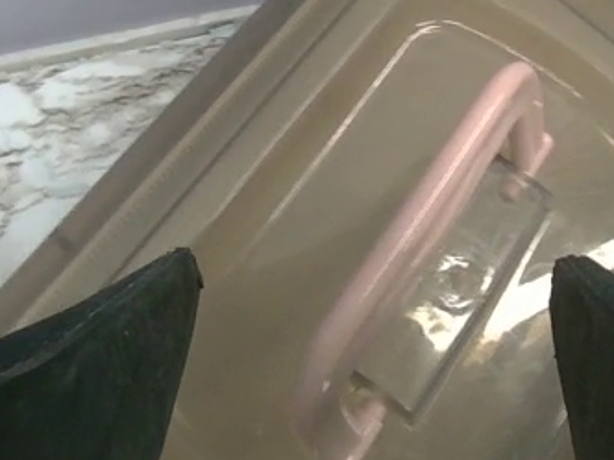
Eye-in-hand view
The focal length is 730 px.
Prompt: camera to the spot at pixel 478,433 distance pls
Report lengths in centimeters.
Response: 20.4 cm

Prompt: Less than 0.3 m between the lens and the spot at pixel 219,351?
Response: yes

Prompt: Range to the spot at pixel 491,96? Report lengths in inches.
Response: 6.7 in

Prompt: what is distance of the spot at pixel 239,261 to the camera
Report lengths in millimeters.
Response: 206 mm

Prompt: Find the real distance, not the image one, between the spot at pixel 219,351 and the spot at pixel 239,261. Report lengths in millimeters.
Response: 25 mm

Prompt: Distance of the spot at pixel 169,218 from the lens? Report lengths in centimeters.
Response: 19.8 cm

